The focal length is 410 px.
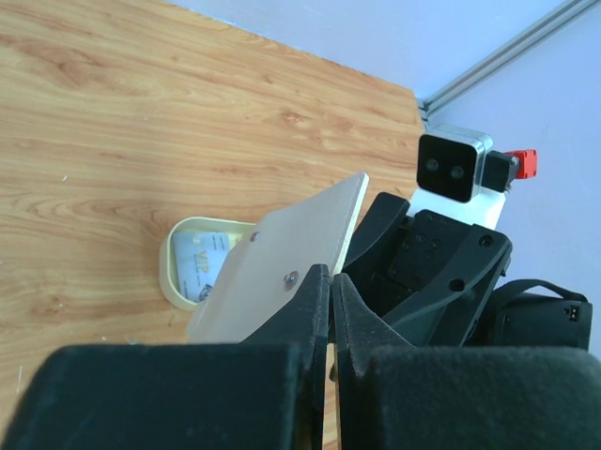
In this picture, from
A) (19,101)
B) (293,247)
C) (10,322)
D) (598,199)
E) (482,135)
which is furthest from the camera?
(598,199)

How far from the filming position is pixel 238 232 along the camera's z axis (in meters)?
0.53

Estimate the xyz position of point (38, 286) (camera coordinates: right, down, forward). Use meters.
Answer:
(-0.248, 0.059, 0.406)

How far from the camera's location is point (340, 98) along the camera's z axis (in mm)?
761

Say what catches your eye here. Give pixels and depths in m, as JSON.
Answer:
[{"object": "whitish credit card", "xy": [204, 258], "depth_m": 0.492}, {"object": "oval cream tray", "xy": [170, 286], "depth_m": 0.436}, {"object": "card holder", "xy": [292, 258], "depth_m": 0.181}]

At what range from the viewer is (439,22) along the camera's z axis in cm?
72.3

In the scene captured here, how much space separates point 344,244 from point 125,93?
1.537 ft

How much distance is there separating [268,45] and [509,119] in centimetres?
51.3

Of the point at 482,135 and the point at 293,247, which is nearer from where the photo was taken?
the point at 293,247

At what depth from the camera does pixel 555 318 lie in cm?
25.8

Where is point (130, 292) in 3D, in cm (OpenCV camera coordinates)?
(-18.1, 7.2, 44.8)

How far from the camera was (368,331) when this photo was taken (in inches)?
3.49

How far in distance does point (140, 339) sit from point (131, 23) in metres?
0.41

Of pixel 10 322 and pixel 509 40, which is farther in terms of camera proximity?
pixel 509 40

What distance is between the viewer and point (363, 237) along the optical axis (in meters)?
0.24

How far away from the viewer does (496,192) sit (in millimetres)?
248

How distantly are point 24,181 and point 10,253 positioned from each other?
76mm

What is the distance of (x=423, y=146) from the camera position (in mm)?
261
